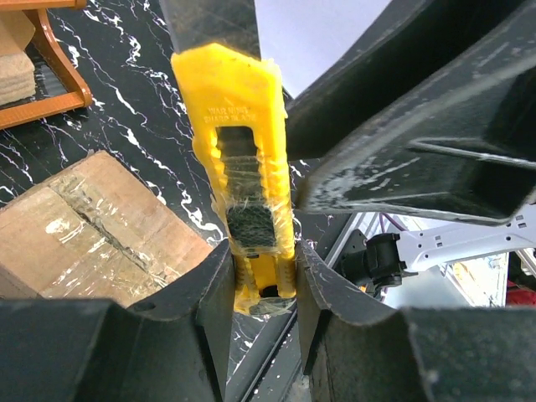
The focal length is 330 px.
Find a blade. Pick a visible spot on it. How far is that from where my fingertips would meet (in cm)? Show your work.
Where the fingertips would meet: pixel (265, 246), depth ≈ 14.9 cm
Blade: pixel (198, 23), depth ≈ 6.1 cm
Forward = object depth - fingertip depth = 6.1 - 14.9 = -8.8 cm
Right of the fingertips ≈ -1.1 cm
Down from the fingertips ≈ -5.3 cm
Straight-line distance = √(forward² + right² + down²) = √((-8.8)² + (-1.1)² + (-5.3)²) = 10.3 cm
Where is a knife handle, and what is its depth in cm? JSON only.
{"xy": [231, 91], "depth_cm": 6.9}
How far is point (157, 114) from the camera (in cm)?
54.7
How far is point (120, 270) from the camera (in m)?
0.230
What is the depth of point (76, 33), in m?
0.517
